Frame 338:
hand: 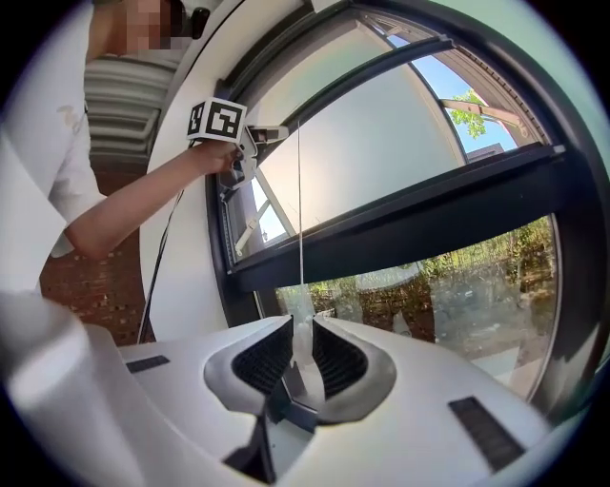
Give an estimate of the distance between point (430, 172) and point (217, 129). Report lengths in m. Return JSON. {"value_m": 0.607}
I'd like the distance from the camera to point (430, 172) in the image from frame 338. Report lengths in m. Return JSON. {"value_m": 0.372}
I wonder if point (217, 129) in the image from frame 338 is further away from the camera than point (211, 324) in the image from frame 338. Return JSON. {"value": false}
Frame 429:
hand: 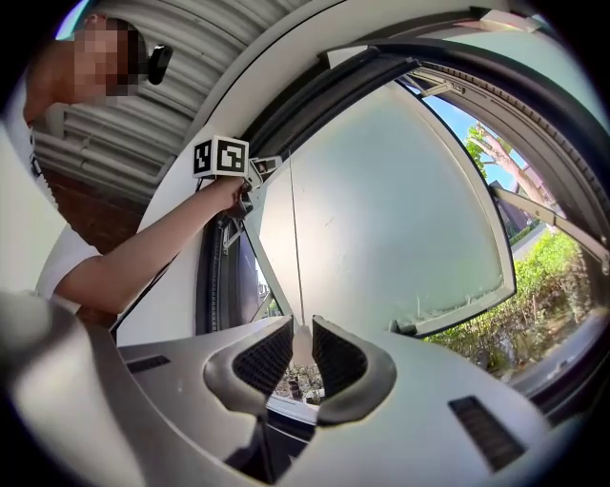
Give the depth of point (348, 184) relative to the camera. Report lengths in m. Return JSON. {"value_m": 0.422}
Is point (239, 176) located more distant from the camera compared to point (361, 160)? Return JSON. {"value": false}
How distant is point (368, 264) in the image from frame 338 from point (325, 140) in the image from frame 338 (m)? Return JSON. {"value_m": 0.527}
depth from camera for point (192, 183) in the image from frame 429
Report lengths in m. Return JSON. {"value_m": 0.564}
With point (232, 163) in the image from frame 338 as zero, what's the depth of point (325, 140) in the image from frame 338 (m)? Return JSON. {"value_m": 0.261}
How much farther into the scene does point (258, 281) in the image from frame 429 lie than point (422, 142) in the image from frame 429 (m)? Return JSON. {"value_m": 0.316}
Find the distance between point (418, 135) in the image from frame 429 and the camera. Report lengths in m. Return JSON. {"value_m": 0.291}
